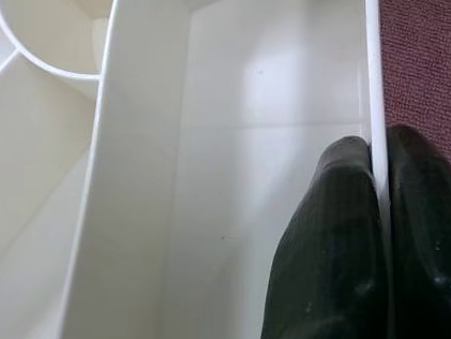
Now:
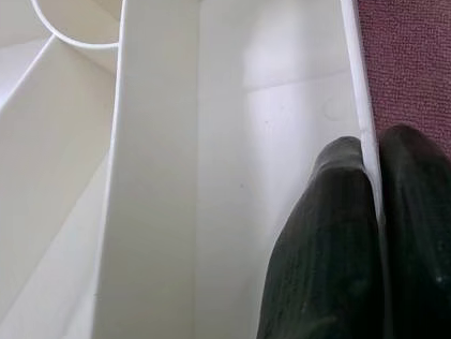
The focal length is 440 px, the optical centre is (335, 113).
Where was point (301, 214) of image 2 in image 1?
on the gripper
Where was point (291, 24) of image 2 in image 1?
[311, 84]
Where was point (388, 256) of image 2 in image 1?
on the gripper
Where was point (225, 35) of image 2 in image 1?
[236, 87]
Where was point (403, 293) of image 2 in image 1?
on the gripper
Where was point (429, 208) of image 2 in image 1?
on the gripper
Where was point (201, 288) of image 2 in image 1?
out of view
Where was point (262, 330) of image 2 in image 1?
on the gripper
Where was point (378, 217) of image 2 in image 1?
on the gripper
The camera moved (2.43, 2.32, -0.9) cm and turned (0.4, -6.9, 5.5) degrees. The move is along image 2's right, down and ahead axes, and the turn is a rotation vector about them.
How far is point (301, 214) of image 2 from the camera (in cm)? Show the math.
Same point in image 1: it moves with the camera, so can't triangulate
Depth ~ 6.8 cm
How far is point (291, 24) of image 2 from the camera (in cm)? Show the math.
Same point in image 1: (311, 84)
Lens distortion: small
Without the rotation = (311, 84) rotated by (-0.4, 6.9, -5.5) degrees = (361, 87)
Shift in x = 361 - 291 = 70 px
Pixels from centre = 361 - 335 = 26 px
Depth = (focal length * move right - pixels from centre * move ahead) / shift = (440 * 2.43 - 26 * (-0.9)) / 70 = (1069.2 - (-23.4)) / 70 = 1092.6 / 70 = 15.6 cm
